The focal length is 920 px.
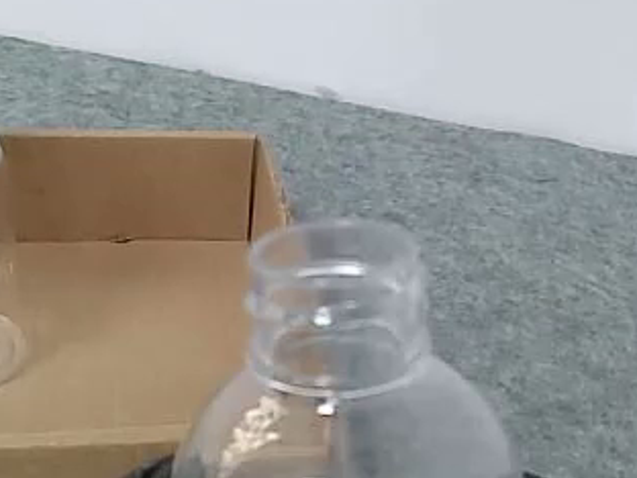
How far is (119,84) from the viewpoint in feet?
2.069

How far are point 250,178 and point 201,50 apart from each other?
19.5 cm

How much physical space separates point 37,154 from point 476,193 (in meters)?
0.263

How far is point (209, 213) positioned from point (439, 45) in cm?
22.2

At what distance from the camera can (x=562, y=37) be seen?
59.9 cm

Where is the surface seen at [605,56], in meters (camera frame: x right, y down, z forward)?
(0.185, -0.118, 0.597)

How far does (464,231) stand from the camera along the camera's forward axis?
0.544 metres

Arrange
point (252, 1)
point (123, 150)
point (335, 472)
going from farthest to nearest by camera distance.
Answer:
point (252, 1)
point (123, 150)
point (335, 472)

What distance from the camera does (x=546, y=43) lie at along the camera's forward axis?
1.977 feet

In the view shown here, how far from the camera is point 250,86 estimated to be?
2.108 ft

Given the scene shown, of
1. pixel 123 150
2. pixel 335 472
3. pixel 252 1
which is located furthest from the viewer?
pixel 252 1

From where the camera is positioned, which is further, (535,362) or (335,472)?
(535,362)

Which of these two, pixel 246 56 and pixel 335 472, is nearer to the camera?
pixel 335 472

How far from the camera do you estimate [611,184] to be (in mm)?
598

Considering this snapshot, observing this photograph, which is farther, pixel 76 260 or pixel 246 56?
pixel 246 56

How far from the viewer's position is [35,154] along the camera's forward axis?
453 mm

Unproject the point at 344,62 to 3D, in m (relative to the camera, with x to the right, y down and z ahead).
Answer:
(0.018, -0.119, 0.631)

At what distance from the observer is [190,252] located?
0.485 meters

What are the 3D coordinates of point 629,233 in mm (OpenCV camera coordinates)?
(191, -3, 559)

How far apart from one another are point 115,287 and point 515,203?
25.3cm

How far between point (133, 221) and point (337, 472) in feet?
1.277

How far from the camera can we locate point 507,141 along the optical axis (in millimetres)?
629

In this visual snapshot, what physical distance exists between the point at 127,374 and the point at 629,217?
329mm
